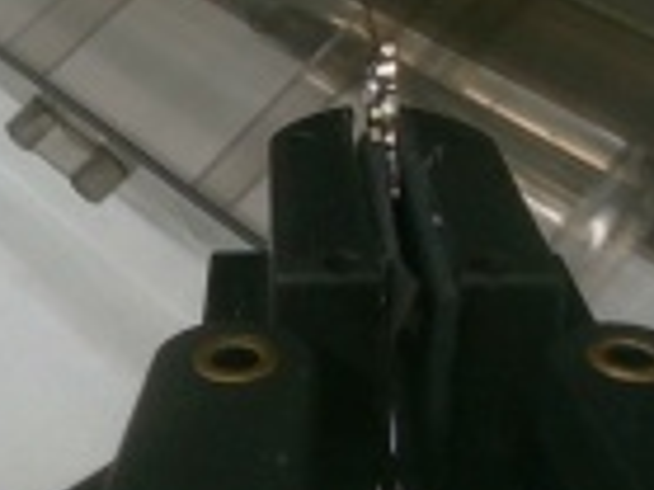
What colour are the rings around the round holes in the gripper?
gold or brass
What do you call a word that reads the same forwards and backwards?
It is called a palindrome.
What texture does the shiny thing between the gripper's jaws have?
bumpy, like small beads
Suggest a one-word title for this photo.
Grasp
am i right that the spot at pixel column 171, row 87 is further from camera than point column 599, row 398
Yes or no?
yes
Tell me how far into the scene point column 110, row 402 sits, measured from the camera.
25cm
